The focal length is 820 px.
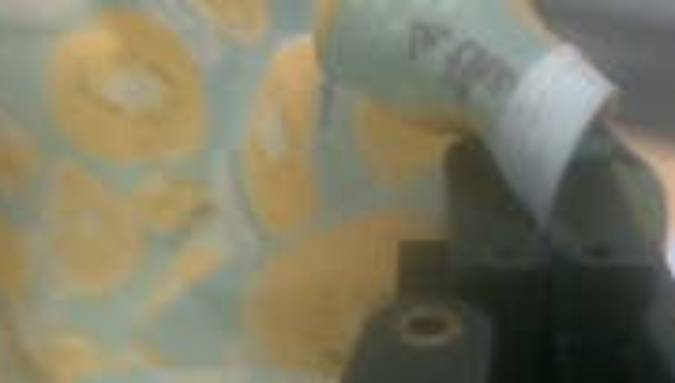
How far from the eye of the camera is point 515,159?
3.45 inches

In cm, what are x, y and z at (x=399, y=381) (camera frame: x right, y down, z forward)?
(0.5, 1.5, 6.4)

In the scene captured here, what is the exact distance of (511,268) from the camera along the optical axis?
0.248ft

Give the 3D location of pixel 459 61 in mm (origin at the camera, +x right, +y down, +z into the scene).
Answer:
(15, -15, 95)

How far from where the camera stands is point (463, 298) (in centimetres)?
7.7

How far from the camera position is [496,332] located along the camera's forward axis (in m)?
0.076

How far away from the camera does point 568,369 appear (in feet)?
0.248

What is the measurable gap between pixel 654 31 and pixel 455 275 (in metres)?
1.900

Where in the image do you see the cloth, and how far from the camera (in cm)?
(440, 20), 9.6 cm

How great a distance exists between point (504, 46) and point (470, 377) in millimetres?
43

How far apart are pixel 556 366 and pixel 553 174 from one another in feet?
0.065

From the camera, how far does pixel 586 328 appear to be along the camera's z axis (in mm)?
75

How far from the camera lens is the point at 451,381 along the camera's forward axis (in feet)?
0.208

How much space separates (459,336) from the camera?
6.9 centimetres
